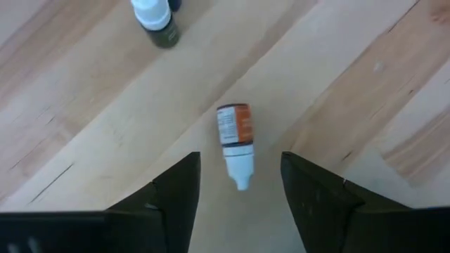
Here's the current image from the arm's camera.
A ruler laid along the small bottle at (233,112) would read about 2 inches.
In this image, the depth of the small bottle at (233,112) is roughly 5 inches.
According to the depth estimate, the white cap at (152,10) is 4 inches from the camera.
